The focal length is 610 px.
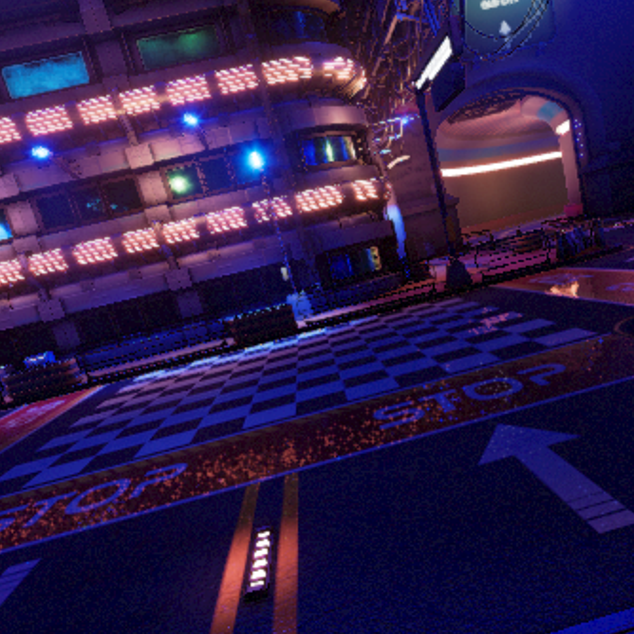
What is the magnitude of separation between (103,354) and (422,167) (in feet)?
97.0

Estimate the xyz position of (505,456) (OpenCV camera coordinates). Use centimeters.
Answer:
(199, 147, 605)

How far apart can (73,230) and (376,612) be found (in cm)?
2378

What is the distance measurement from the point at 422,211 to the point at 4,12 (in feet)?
95.8

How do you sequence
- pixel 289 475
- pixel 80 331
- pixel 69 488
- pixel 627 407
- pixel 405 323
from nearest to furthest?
pixel 627 407, pixel 289 475, pixel 69 488, pixel 405 323, pixel 80 331

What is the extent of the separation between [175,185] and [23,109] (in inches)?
222

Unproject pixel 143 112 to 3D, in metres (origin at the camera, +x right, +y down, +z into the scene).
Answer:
(-6.18, -7.28, 24.39)

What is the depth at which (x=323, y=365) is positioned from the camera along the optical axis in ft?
46.5

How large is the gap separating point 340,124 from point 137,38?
8058 millimetres

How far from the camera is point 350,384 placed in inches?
450

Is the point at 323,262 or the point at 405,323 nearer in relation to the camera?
the point at 405,323

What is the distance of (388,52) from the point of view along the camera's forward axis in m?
29.9

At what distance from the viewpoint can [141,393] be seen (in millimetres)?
17124

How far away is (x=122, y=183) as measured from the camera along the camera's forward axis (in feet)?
84.5

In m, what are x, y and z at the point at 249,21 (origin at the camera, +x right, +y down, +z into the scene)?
(-2.29, -10.70, 24.47)

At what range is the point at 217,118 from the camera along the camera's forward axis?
980 inches

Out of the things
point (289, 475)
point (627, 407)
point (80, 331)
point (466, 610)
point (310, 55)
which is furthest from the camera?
point (80, 331)

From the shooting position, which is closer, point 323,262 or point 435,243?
point 323,262

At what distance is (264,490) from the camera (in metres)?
7.03

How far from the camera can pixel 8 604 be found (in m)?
5.89

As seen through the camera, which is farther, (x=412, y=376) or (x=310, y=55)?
(x=310, y=55)

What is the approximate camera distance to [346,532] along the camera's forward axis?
5361 millimetres

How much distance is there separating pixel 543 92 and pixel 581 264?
35592mm
